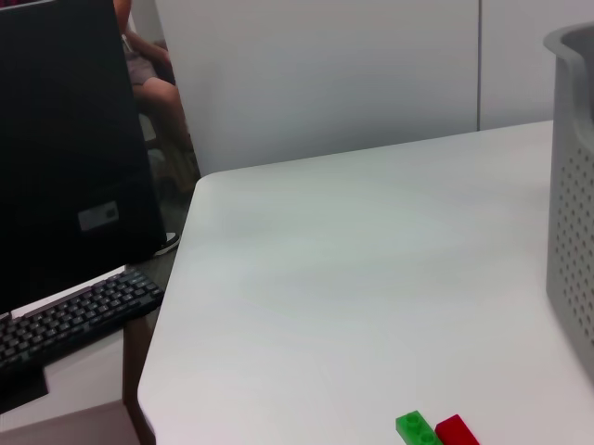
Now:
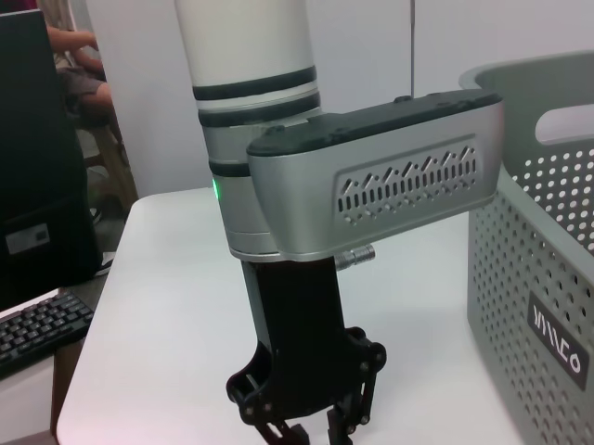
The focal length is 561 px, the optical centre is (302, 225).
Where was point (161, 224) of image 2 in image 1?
[226, 201]
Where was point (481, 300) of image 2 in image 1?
[564, 272]
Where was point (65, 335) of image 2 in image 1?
[133, 309]
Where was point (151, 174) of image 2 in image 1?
[213, 153]
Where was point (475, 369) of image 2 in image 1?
[556, 343]
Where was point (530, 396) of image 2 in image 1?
out of view
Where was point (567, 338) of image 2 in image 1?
out of view
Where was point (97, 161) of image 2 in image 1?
[155, 145]
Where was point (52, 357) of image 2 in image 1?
[121, 330]
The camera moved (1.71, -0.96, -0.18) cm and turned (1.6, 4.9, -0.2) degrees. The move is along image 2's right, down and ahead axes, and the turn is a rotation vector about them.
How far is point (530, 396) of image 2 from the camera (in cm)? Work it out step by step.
In image 1: out of view, so can't triangulate
Depth by eye ≈ 32.1 cm
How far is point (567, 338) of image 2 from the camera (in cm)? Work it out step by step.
In image 1: out of view, so can't triangulate
Depth by eye ≈ 26.8 cm
